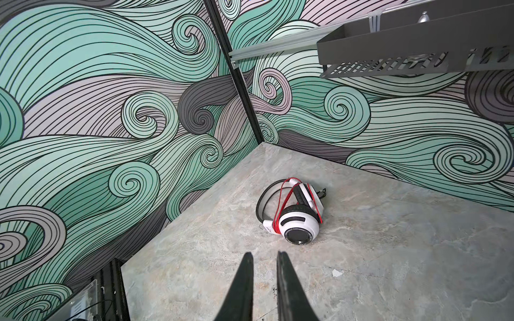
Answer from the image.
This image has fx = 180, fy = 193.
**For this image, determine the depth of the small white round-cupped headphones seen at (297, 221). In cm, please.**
41.9 cm

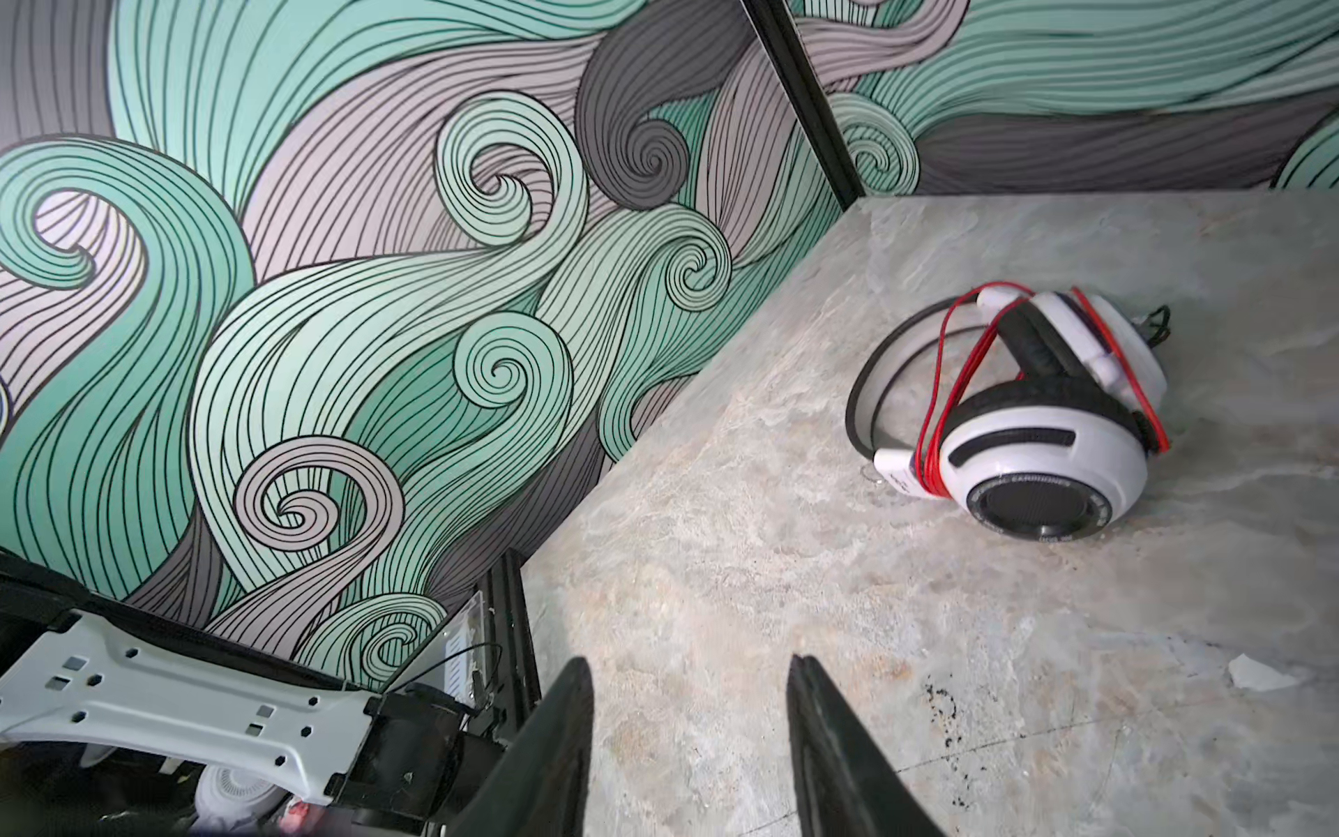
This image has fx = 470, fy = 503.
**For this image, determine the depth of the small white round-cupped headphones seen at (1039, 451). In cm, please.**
24.9 cm

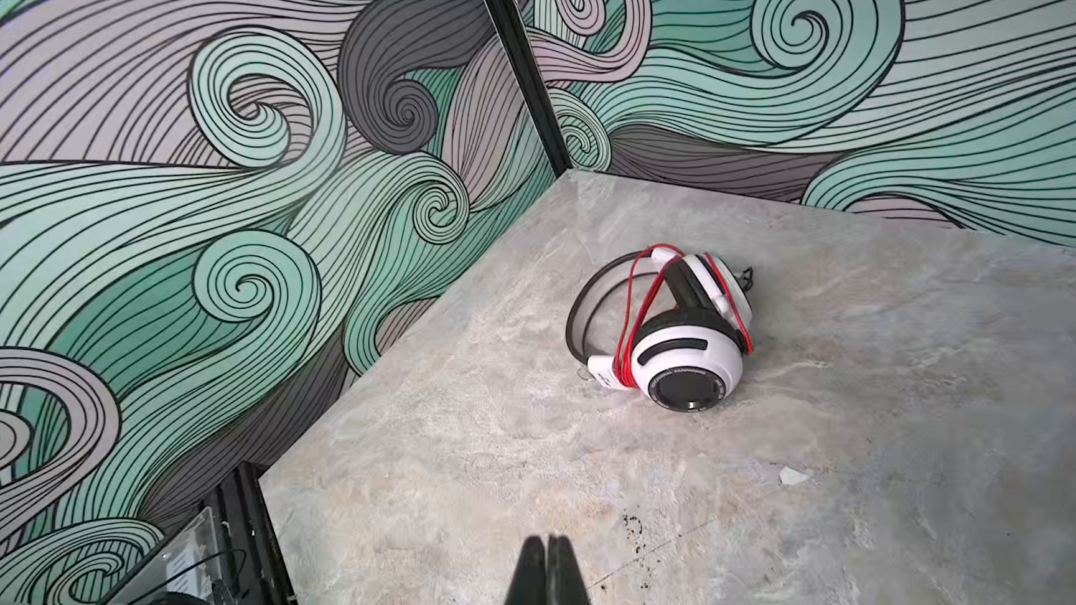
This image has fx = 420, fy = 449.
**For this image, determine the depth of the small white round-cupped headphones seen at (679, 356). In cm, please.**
36.0 cm

